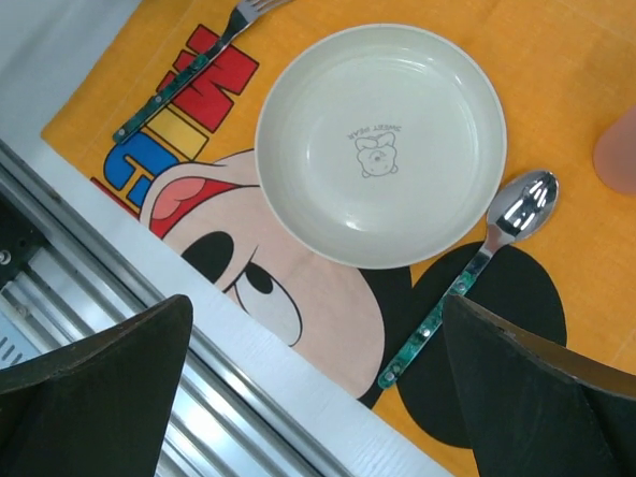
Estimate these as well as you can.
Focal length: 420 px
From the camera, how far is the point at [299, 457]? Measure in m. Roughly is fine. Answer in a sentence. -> From where the picture was taken, the point at [299, 457] is about 0.35 metres away.
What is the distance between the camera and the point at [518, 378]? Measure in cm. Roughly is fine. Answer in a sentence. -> Seen from the camera, the point at [518, 378] lies at a depth of 9 centimetres.
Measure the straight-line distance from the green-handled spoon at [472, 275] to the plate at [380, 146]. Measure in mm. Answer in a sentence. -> A straight line from the green-handled spoon at [472, 275] to the plate at [380, 146] would be 130 millimetres long.
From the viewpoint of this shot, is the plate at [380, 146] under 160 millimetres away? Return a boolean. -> false
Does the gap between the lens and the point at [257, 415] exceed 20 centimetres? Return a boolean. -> true
